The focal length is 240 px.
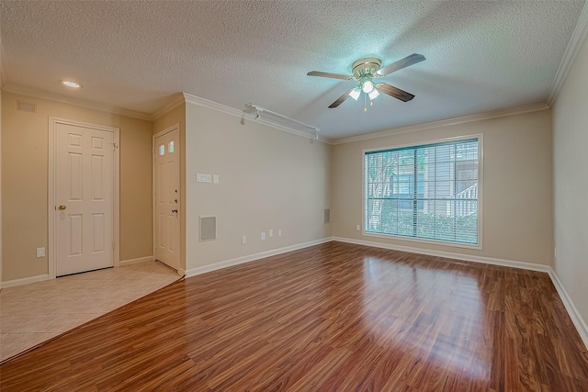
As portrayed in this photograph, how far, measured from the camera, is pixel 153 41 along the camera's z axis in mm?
2189

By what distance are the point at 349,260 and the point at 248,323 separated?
8.22 feet

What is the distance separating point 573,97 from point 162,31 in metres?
3.87

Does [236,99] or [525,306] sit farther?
[236,99]

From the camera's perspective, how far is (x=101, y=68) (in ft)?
8.58

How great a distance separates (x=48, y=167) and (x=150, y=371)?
3.30 m

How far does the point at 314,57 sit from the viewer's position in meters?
2.44

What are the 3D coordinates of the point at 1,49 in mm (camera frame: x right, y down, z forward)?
(-2706, -1359, 2254)

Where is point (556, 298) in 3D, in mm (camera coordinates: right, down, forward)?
(2876, 1128, 2672)

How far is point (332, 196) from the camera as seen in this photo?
618cm

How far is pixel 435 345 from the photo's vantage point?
1.88 metres

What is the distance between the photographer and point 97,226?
3.72 meters

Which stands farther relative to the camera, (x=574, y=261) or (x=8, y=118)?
(x=8, y=118)

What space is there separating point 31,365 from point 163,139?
3.13 metres

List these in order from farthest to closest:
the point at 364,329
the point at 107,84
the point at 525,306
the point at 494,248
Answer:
the point at 494,248, the point at 107,84, the point at 525,306, the point at 364,329

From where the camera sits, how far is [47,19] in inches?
74.9

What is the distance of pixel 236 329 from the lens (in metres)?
2.11

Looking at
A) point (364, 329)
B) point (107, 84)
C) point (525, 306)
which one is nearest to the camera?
point (364, 329)

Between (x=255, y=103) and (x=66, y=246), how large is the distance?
3396 millimetres

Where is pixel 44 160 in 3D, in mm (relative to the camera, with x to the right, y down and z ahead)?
(-3348, -481, 3271)

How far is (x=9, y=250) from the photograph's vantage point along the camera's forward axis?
304 cm

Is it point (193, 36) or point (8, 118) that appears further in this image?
point (8, 118)

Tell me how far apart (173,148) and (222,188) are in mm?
952
